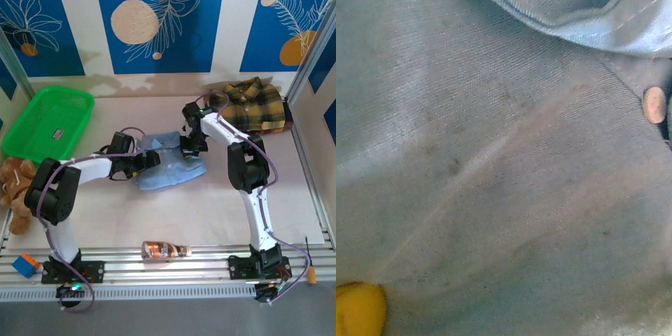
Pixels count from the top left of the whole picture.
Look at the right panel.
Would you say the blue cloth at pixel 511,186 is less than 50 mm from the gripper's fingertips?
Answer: Yes.
